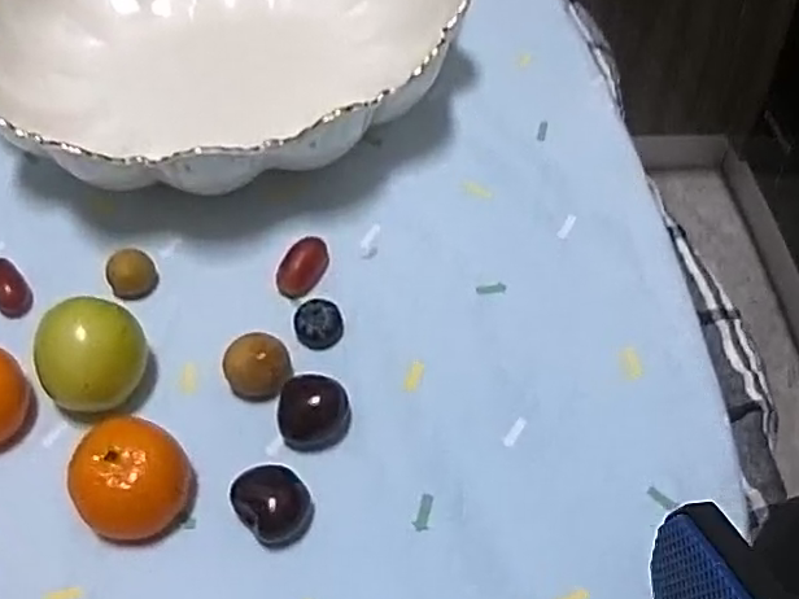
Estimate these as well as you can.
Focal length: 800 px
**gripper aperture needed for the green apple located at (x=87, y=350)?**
5.0 cm

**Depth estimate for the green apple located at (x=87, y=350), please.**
31.3 cm

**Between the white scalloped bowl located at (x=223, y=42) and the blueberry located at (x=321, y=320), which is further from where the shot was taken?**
the white scalloped bowl

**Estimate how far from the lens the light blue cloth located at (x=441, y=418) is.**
32.6 cm

